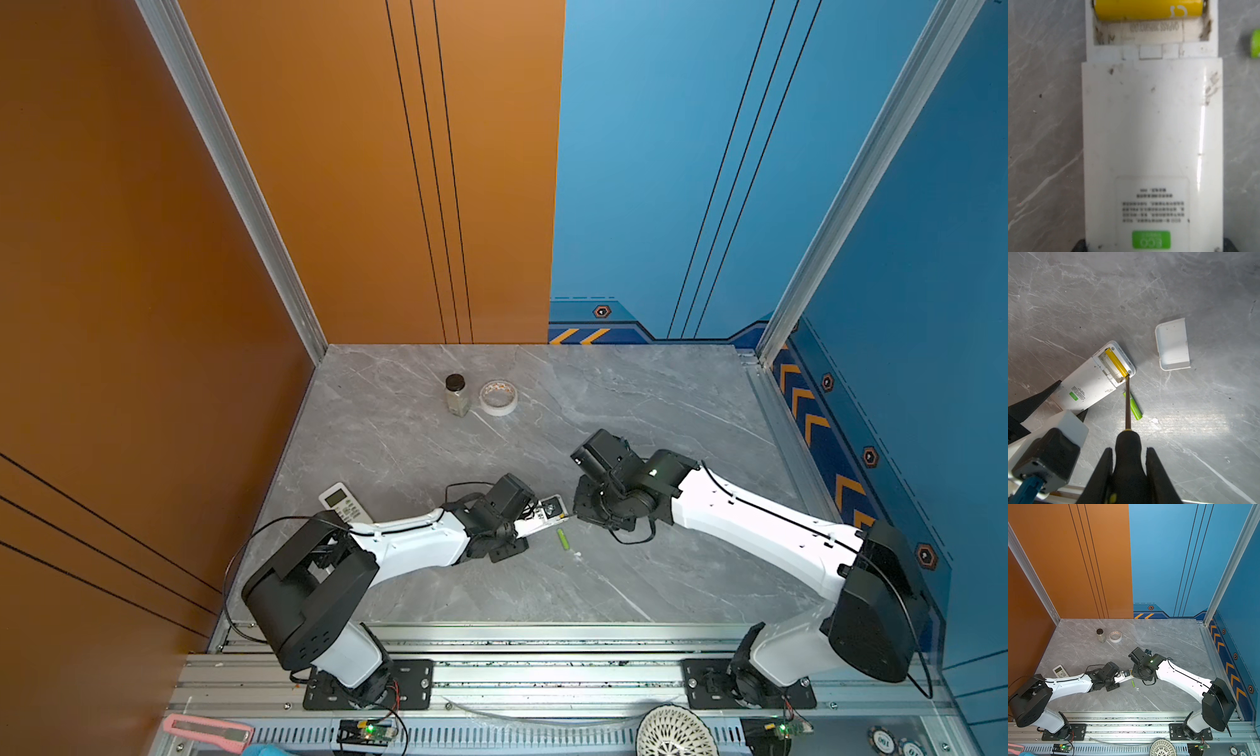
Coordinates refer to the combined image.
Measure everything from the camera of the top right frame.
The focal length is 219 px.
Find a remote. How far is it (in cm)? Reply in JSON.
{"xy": [1153, 145], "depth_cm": 8.3}
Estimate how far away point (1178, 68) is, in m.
0.082
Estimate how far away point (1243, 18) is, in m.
0.091
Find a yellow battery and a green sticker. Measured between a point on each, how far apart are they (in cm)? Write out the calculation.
Yellow battery: at (1148, 4), depth ≈ 8.4 cm
Green sticker: at (1151, 239), depth ≈ 8.5 cm
Difference across the image ≈ 8.5 cm
Depth difference = 8.5 − 8.4 = 0.1 cm
Total distance = √(difference across the image² + depth difference²) = √(8.5² + 0.1²) = 8.5 cm
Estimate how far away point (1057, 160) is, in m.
0.129
